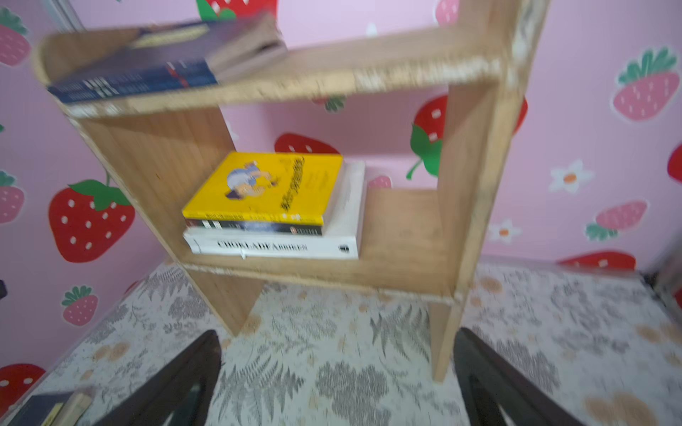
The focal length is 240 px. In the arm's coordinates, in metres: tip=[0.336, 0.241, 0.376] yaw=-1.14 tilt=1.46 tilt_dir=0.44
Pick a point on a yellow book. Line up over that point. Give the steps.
Yellow book: at (269, 185)
Going straight down, the gripper lands: below the image
Offset right in the image ~ -0.108 m
Offset up in the image ~ 0.271 m
Image right, in the arm's axes = (cos(yaw), sin(yaw)) = (cos(-1.14), sin(-1.14)) = (0.418, -0.909)
Image up, in the arm's axes = (-sin(yaw), cos(yaw)) = (0.909, 0.418)
Move = offset right * image right + offset up * image up = -0.108 * (0.418, -0.909) + 0.271 * (0.909, 0.418) = (0.201, 0.211) m
Goal = tip + move = (0.336, 0.241) + (0.201, 0.211) = (0.537, 0.452) m
Distance to move = sqrt(0.201**2 + 0.211**2) = 0.291 m
Lined up to begin with (within 0.02 m)? 0.291 >= 0.02, so no
